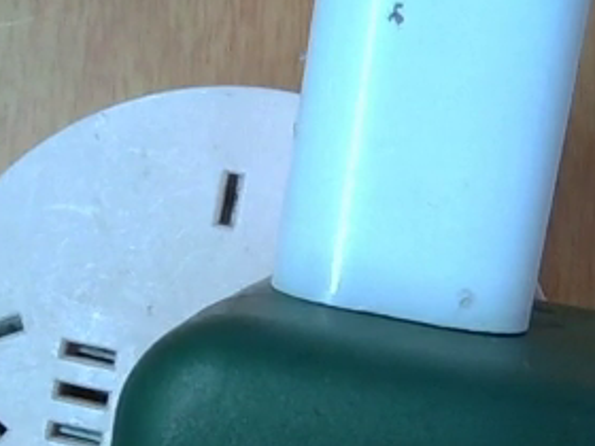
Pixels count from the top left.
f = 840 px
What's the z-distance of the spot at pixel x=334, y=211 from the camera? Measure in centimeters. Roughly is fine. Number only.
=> 8
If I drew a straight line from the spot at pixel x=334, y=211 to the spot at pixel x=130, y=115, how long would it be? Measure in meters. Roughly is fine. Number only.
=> 0.06
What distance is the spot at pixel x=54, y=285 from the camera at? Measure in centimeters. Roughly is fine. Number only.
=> 13
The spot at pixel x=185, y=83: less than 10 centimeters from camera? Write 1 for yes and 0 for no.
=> 0
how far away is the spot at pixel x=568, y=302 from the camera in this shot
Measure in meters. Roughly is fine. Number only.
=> 0.16
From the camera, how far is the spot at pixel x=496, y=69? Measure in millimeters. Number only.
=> 76
